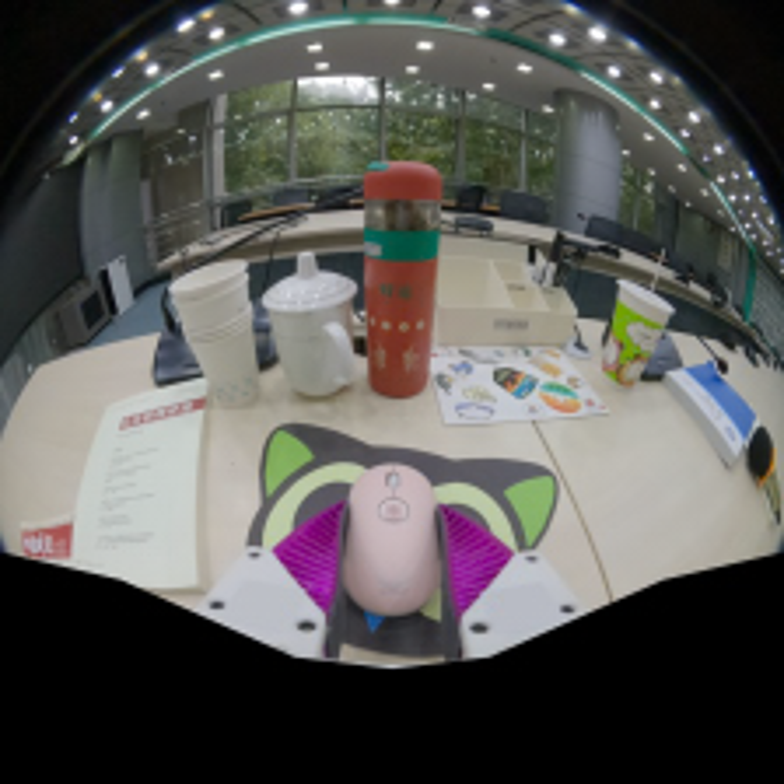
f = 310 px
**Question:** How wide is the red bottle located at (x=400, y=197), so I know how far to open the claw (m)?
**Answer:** 0.059 metres.

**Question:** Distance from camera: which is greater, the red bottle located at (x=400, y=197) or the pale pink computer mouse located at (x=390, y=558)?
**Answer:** The red bottle.

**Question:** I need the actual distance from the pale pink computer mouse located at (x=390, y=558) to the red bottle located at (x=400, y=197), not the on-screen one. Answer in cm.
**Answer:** 23.3 centimetres.

